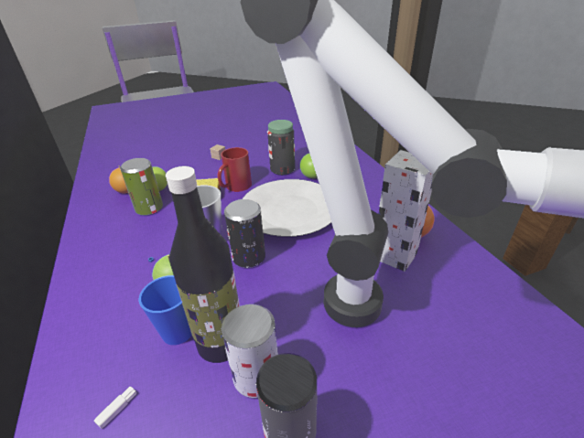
**Estimate the distance from the camera to the cup at (167, 319).**
51.5 cm

**Estimate the distance from the camera to the plug at (114, 408).**
47.5 cm

**Estimate the distance from the camera to the spot at pixel (478, 144).**
39.6 cm

**Estimate the distance from the camera to the can at (248, 344).**
42.2 cm

**Estimate the distance from the camera to the spot at pixel (550, 411).**
46.6 cm

